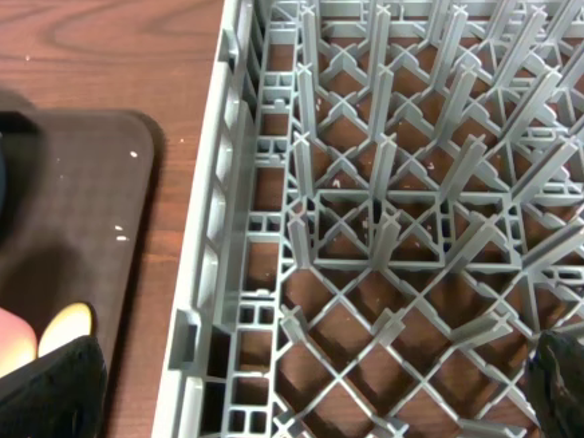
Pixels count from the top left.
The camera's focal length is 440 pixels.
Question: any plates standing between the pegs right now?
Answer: No, there are no plates between the visible pegs.

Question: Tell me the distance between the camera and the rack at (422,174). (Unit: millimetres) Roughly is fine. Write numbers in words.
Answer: three hundred twenty-four millimetres

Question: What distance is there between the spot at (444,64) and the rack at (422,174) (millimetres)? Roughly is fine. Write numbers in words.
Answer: ninety-eight millimetres

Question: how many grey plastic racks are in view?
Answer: There is one grey plastic rack.

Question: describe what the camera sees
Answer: A grey plastic dish rack with rows of upright pegs sits on a reddish-brown wood-grain surface, with part of a dark tray to its left and black gripper tips at the lower corners.

